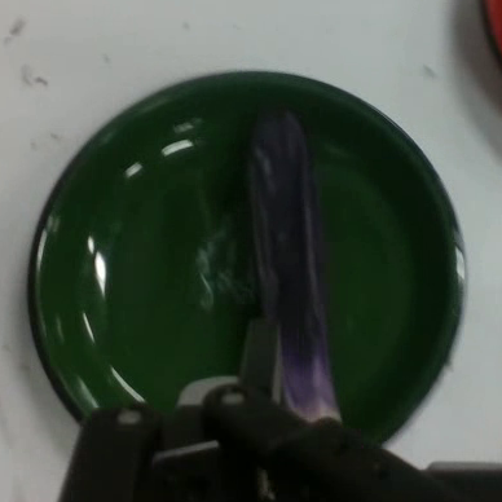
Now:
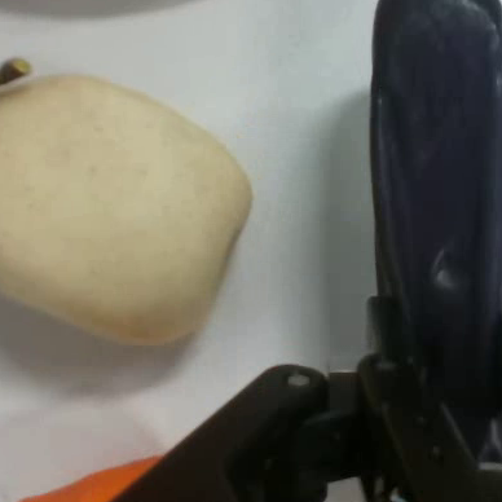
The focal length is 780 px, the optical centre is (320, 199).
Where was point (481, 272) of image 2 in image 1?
out of view
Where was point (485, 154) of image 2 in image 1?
out of view
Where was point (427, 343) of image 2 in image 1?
out of view
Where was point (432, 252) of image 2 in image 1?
out of view
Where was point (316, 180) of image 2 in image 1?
out of view
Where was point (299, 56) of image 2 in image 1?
out of view
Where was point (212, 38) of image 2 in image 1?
out of view
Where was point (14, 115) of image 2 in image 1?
out of view
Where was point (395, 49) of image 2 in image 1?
out of view
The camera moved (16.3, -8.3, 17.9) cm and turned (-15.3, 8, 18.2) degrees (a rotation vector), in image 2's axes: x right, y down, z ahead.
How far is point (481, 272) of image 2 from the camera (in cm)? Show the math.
Match in image 1: out of view, so can't triangulate
Depth ~ 17.4 cm
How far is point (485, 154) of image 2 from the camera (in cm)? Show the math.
Match in image 1: out of view, so can't triangulate
Depth ~ 17.4 cm
